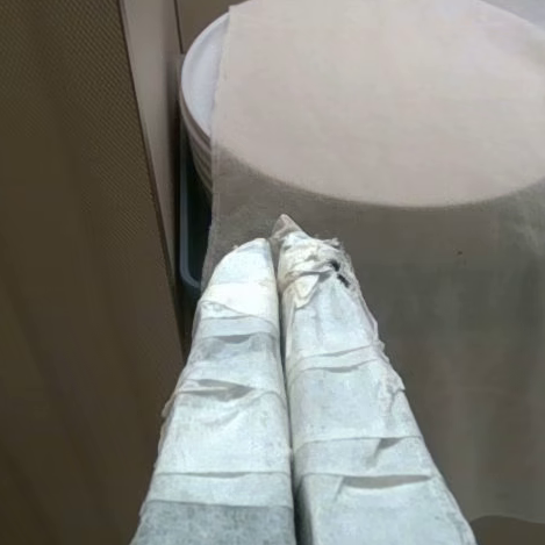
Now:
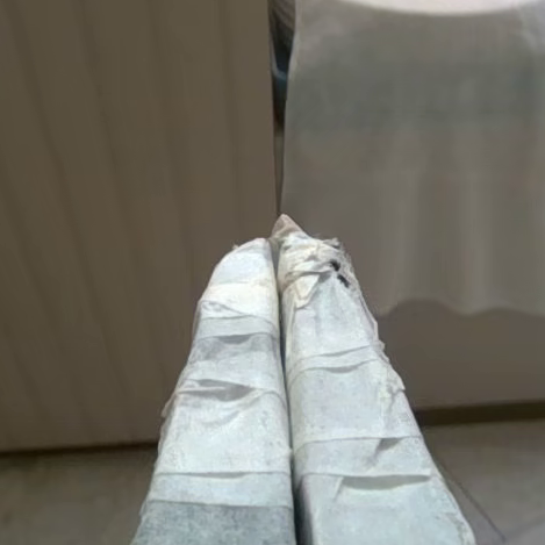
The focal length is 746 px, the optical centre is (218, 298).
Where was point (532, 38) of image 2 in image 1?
[536, 236]
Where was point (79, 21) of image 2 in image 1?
out of view
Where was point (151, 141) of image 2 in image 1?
[16, 367]
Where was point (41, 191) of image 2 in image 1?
out of view
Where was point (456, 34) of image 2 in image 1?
[430, 232]
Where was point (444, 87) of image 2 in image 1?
[415, 297]
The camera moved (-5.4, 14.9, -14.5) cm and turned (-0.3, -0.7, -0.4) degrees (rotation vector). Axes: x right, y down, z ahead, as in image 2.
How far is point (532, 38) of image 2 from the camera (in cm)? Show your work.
Match in image 1: (536, 236)
Lens distortion: small
With the camera's turn undone = (536, 236) rotated by (0.3, 0.7, 0.4) degrees = (547, 234)
Disparity in y = 234 - 38 = 196 px
Pixels from centre = 234 - 298 = -64 px
Depth = (focal length * move down - pixels from centre * move ahead) / disparity = (746 * 14.9 - (-64) * (-14.5)) / 196 = (11115.4 - 928) / 196 = 10187.4 / 196 = 52.0 cm
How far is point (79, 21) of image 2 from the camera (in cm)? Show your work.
Match in image 1: out of view, so can't triangulate
Depth by eye ~ 47.9 cm
